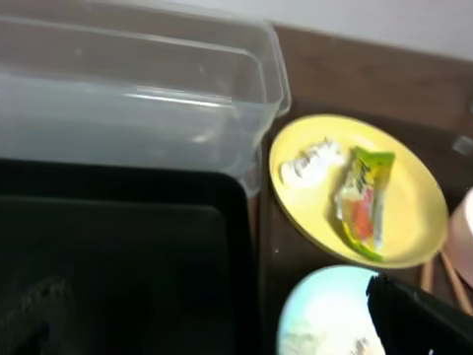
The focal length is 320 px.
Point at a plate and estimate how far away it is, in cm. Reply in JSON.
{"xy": [403, 232], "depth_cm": 31.3}
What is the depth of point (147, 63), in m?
0.351
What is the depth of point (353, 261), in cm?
28.0
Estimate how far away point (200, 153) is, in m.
0.287
